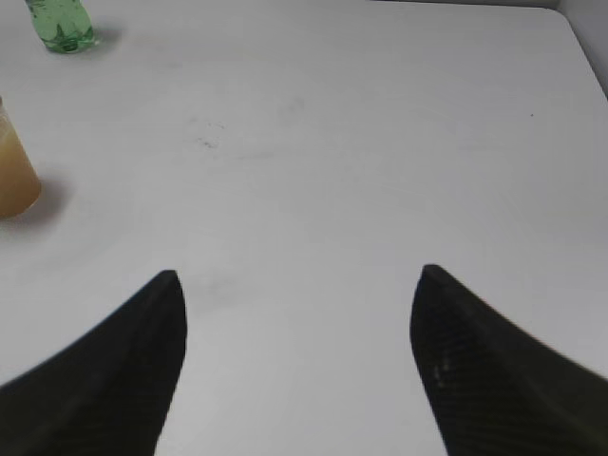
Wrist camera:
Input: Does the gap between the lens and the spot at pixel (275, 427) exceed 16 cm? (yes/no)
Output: yes
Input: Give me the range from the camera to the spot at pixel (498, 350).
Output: about 8.2 cm
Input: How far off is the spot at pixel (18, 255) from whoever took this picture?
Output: about 38.0 cm
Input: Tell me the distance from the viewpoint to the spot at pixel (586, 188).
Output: about 42.5 cm
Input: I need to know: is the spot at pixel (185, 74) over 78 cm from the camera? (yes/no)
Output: no
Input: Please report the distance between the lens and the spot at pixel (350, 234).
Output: about 39.3 cm
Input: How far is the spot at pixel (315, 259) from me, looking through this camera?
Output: about 37.7 cm
